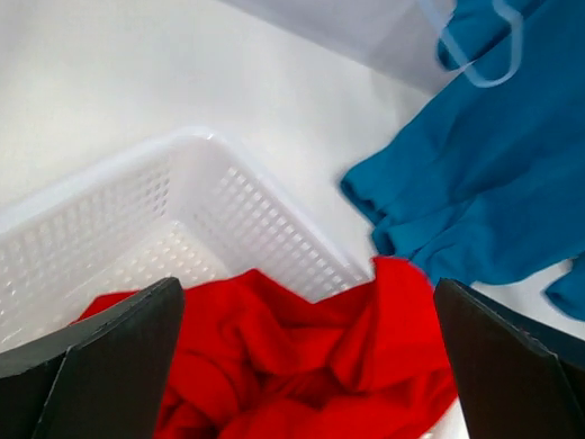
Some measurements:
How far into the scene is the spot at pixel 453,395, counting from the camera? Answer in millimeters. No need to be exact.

345

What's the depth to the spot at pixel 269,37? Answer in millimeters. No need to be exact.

690

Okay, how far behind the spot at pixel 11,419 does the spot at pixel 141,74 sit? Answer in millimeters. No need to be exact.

460

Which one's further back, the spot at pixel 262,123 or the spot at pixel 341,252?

spot at pixel 262,123

